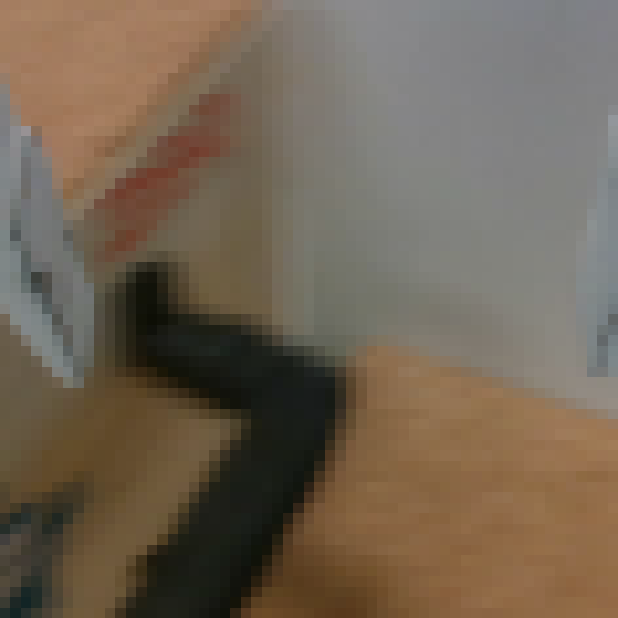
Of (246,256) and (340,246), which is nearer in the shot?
(246,256)

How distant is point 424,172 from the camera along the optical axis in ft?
1.60

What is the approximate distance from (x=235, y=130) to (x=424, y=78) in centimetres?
9.8

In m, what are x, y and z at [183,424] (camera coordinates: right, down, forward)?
(-0.049, 0.045, 0.434)

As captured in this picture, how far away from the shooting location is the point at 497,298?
516 millimetres

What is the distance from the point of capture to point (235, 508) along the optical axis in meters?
0.32

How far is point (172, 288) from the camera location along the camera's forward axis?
37.9 centimetres

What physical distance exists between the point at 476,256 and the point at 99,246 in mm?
219

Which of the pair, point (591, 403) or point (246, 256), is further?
point (591, 403)

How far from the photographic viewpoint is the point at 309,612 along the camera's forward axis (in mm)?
460

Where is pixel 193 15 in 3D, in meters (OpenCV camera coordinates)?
(-0.040, -0.102, 0.385)

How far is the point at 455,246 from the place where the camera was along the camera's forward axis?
0.51 meters

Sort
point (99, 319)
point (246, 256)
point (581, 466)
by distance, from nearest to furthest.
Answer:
point (99, 319) < point (246, 256) < point (581, 466)

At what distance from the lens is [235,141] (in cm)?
40.2

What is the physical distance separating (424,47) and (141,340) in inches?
6.84

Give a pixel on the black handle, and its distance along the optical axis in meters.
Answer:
(225, 466), 0.331 meters

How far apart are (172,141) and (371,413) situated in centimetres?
21.6

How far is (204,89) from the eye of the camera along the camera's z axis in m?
0.37
